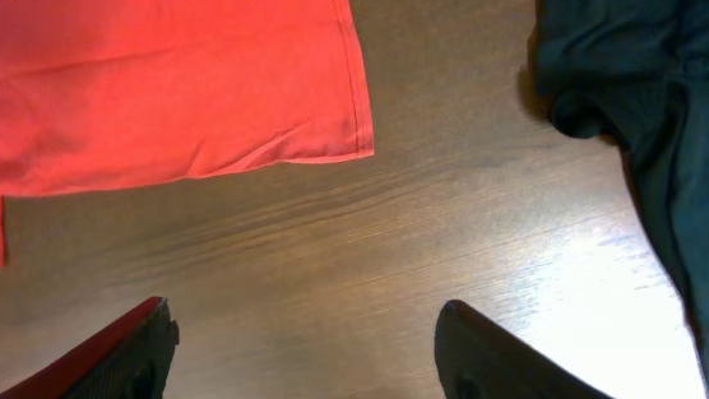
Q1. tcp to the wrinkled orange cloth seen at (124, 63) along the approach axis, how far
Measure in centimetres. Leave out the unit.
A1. 34.9

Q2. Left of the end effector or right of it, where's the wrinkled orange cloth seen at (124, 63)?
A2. left

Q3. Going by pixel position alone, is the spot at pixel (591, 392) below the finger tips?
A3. yes

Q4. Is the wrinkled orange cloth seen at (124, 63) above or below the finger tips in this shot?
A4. above

